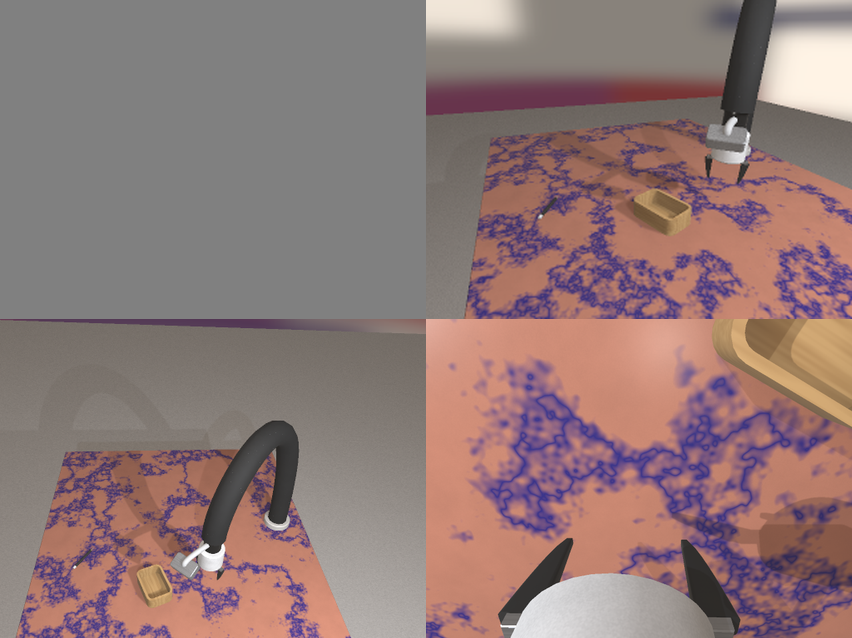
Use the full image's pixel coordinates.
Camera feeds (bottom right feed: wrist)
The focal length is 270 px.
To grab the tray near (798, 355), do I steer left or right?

The lateral correction needed for the tray near (798, 355) is to the right.

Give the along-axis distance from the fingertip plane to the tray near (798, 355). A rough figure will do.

Only counting the approach direction, the tray near (798, 355) is forward of the fingertip plane by 0.06 m.

